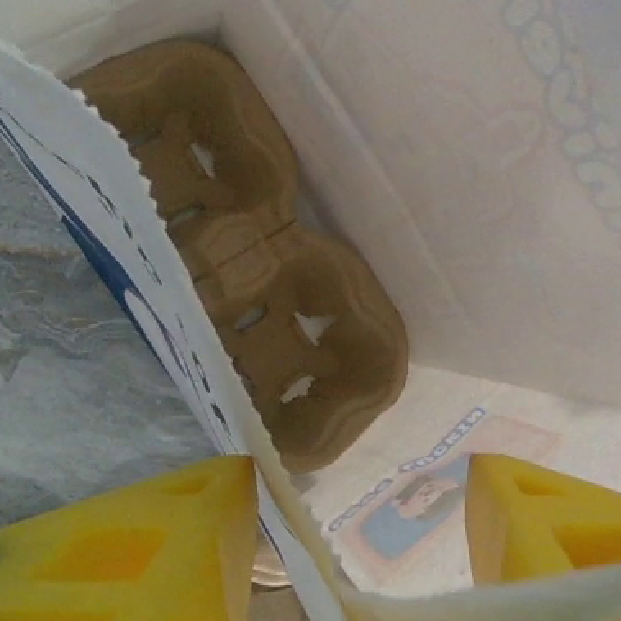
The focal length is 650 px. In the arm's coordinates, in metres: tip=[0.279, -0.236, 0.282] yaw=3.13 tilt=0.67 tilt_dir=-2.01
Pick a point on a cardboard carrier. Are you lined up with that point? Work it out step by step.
Cardboard carrier: at (238, 266)
Where the gripper would land if lowered straight down: (203, 389)
Error right in the picture ≈ 0.009 m
Error up in the picture ≈ 0.060 m
Picture right, in the arm's axes = (cos(yaw), sin(yaw)) = (cos(3.13), sin(3.13)) = (-1.000, 0.012)
Picture up, in the arm's axes = (-sin(yaw), cos(yaw)) = (-0.012, -1.000)
Move = error right · picture right + error up · picture up = 0.009 · (-1.000, 0.012) + 0.060 · (-0.012, -1.000) = (-0.010, -0.060) m
New position = tip + move = (0.279, -0.236) + (-0.010, -0.060) = (0.269, -0.296) m
Distance to move = √((-0.010)² + (-0.060)²) = 0.061 m
Lined up (within 0.02 m)? 0.061 ≥ 0.02, so no
